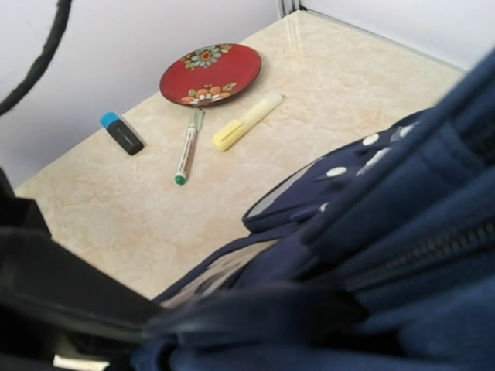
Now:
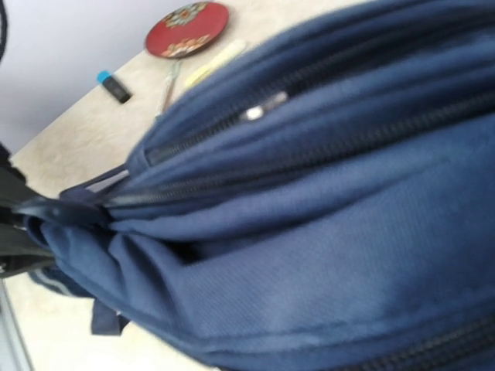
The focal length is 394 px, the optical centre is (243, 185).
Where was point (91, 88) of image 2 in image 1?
[93, 132]
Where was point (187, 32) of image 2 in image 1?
[210, 76]
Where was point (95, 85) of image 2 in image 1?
[98, 128]
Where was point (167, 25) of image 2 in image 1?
[186, 66]
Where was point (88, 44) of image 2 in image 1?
[94, 79]
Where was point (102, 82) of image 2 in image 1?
[107, 126]
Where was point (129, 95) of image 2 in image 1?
[142, 145]
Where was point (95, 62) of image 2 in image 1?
[100, 100]
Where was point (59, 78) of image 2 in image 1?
[57, 116]
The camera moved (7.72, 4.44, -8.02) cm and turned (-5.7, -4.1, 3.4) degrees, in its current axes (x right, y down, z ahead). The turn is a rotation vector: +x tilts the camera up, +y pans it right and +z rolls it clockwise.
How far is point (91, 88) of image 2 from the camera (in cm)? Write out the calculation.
Match in image 1: (93, 132)
Lens distortion: too large to triangulate
Estimated depth ≈ 71.8 cm
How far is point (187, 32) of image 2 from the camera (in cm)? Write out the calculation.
Match in image 1: (210, 76)
Lens distortion: too large to triangulate
Estimated depth ≈ 66.3 cm
